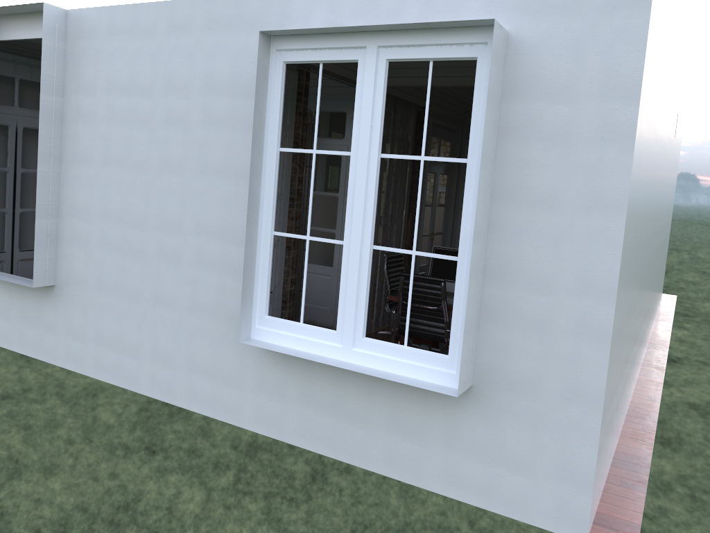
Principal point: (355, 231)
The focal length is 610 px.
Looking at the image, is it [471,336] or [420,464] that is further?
[420,464]

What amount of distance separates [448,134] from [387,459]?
19.1ft

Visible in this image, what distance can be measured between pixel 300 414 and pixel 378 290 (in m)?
3.36

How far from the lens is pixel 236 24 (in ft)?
13.9

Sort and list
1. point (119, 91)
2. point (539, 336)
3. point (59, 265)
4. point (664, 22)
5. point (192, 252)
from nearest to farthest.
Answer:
1. point (539, 336)
2. point (664, 22)
3. point (192, 252)
4. point (119, 91)
5. point (59, 265)

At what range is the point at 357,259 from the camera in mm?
3703

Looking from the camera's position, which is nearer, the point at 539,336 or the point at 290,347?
the point at 539,336

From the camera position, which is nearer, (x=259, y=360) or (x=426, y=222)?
(x=259, y=360)

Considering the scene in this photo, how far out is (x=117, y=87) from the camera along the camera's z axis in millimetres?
4837

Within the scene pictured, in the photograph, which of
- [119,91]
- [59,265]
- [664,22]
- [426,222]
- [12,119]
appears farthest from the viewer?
[426,222]

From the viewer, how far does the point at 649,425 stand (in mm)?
5011

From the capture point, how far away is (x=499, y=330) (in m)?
3.44

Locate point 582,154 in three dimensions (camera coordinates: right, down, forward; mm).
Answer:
(1182, -404, 3196)

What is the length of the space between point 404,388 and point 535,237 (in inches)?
48.0

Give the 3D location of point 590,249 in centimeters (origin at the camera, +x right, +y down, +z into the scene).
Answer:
(122, 9, 319)

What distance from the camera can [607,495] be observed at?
3767 millimetres

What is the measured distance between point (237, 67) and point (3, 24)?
108 inches

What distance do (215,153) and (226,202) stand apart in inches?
14.4

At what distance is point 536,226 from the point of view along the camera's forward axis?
10.9ft

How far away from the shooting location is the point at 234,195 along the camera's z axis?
4308mm

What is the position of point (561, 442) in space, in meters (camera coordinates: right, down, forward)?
(1.11, 1.13, 3.30)

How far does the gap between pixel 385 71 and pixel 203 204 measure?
1.71m

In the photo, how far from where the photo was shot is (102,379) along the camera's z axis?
5.05 metres
